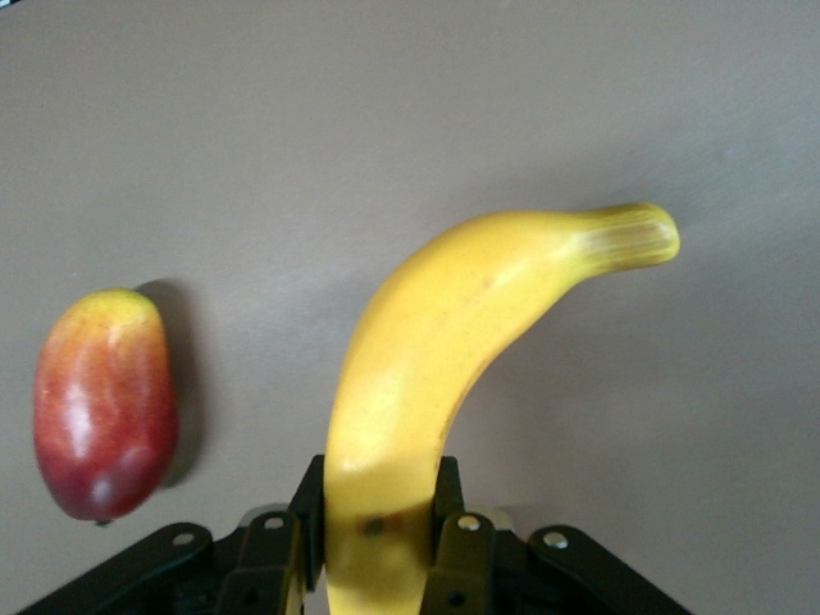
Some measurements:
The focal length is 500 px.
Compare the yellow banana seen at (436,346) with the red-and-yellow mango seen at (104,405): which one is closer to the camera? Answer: yellow banana
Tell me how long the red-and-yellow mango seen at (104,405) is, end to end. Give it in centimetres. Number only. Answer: 11.3
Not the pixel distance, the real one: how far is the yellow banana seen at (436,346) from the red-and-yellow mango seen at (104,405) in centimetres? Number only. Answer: 19.0
